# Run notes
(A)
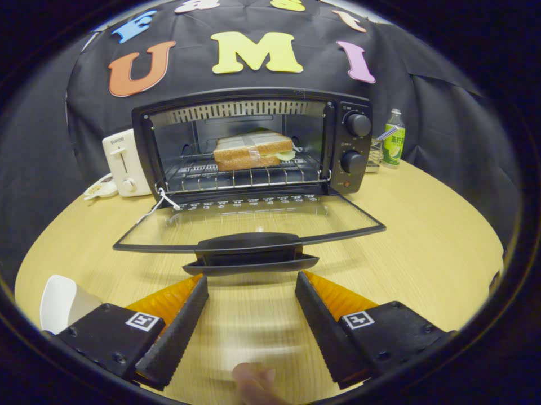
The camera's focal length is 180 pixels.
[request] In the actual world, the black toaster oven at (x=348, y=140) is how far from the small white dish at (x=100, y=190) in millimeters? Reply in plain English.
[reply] About 542mm, straight-line.
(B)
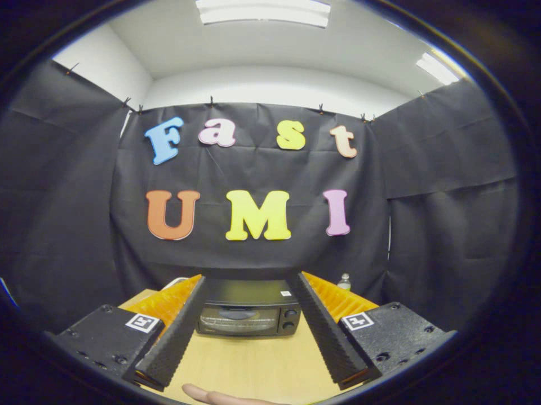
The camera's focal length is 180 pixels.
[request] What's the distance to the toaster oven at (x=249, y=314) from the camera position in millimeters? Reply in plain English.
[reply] It's 393mm away.
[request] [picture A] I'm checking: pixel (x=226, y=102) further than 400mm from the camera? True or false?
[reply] false
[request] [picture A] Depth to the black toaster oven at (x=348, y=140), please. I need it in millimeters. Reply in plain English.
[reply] The camera is 215mm from the black toaster oven at (x=348, y=140).
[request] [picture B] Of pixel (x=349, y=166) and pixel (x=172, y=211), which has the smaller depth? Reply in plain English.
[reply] The closer one is pixel (x=172, y=211).
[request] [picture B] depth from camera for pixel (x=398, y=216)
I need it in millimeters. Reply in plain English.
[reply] Looks like 963mm.
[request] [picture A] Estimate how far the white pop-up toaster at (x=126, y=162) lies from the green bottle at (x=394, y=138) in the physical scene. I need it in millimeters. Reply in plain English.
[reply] approx 604mm
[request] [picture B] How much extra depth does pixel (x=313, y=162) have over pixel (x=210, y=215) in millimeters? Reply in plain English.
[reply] 195mm behind.
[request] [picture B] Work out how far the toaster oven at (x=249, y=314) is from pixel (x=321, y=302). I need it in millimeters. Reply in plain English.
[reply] roughly 406mm
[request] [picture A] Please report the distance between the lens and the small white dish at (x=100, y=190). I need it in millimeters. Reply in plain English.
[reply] That's 318mm.
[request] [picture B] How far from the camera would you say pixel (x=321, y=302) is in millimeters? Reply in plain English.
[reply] Close to 95mm.
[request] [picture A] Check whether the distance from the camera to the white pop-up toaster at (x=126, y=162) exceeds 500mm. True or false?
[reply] false
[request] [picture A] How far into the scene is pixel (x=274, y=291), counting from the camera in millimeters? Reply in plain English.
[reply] Close to 141mm.
